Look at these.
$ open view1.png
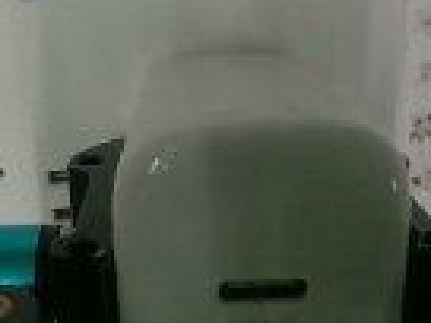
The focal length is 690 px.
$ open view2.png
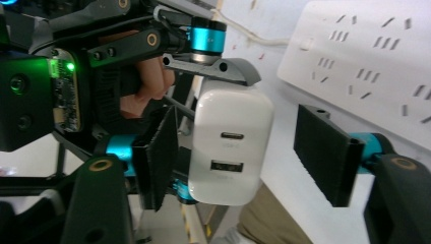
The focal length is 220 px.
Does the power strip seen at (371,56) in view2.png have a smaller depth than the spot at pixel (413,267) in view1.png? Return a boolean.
false
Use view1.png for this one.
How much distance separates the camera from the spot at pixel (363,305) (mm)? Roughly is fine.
approximately 77 mm
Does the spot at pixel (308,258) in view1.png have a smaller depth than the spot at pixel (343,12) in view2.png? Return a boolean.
true
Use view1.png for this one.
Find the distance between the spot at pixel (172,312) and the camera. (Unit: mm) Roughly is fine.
approximately 76 mm
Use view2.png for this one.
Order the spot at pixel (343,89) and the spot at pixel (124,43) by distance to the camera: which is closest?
the spot at pixel (124,43)
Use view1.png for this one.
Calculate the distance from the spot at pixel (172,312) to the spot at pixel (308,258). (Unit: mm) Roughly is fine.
approximately 16 mm
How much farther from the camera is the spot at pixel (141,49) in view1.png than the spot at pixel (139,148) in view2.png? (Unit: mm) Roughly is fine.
23 mm
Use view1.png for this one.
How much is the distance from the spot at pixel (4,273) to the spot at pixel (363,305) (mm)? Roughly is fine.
approximately 43 mm
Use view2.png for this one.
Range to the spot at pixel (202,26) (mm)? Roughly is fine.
approximately 91 mm
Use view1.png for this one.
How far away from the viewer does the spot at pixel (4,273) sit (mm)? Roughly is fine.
approximately 83 mm
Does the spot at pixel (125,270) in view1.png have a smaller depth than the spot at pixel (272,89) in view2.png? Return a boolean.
true
